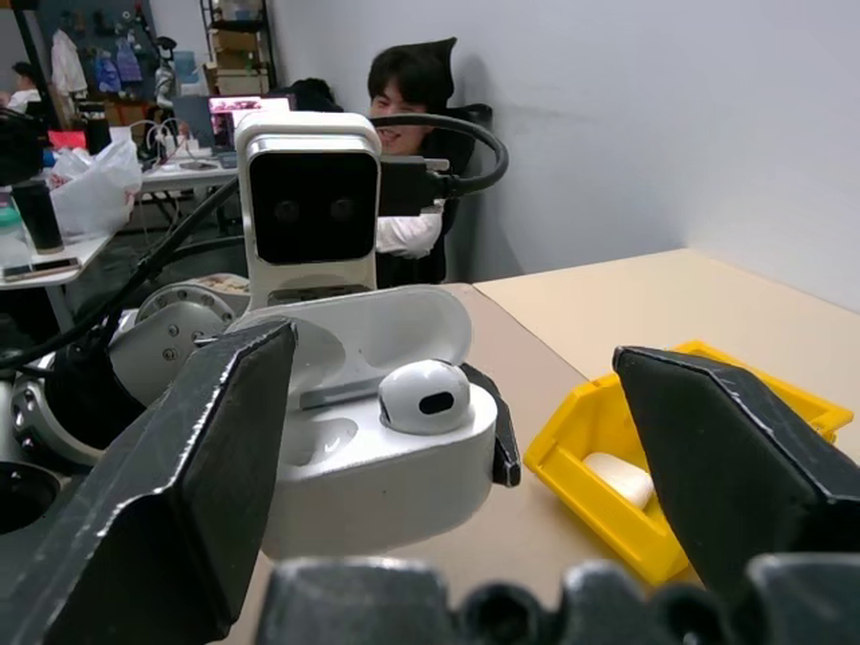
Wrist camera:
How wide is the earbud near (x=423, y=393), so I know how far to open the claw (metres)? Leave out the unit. 0.018
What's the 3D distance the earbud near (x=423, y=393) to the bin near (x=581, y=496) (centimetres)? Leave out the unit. 26.2
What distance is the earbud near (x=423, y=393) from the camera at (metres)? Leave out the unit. 0.100
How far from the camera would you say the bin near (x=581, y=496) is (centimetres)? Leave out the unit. 32.5
